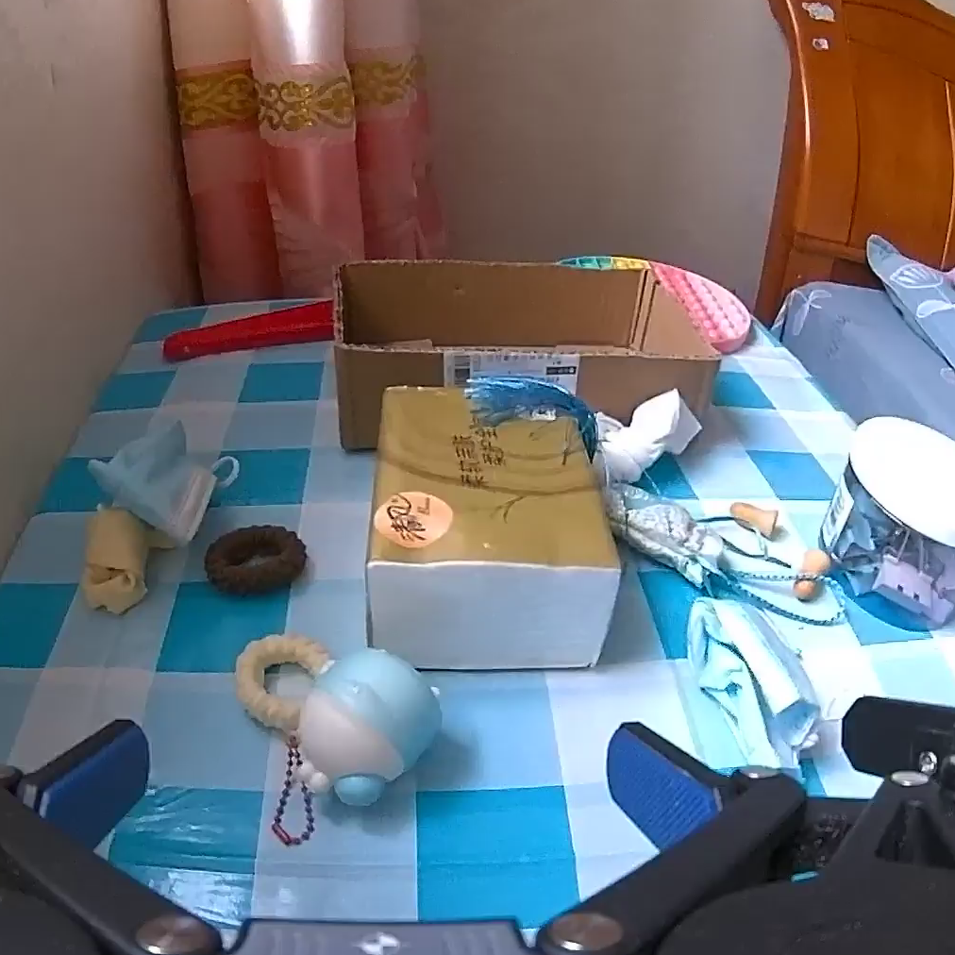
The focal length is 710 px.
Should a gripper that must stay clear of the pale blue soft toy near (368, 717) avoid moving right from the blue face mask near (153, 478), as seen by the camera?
Yes
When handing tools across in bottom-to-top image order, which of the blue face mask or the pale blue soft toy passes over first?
The pale blue soft toy
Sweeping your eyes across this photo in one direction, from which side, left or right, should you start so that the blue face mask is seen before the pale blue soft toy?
Left
